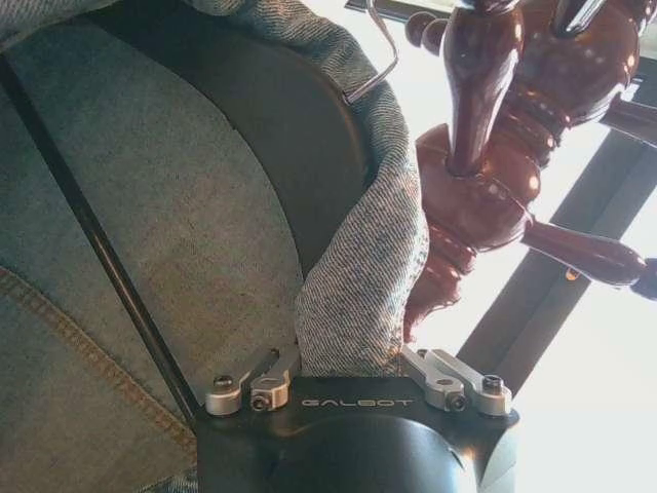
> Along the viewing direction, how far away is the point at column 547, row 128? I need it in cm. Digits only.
24.1
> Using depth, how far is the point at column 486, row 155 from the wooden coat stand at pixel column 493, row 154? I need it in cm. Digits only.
1.3
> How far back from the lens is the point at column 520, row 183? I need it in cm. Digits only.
23.7
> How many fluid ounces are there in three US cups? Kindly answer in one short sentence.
There are 24 US fluid ounces in three US cups.
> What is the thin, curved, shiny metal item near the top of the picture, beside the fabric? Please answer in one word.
Hook
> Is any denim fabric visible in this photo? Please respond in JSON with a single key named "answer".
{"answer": "yes"}
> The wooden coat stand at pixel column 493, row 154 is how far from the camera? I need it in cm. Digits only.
23.6
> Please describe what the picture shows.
The picture shows a black gripper with silver linkages in front of a blue denim garment on a dark hanger, next to a glossy reddish-brown turned-wood stand against a bright background.
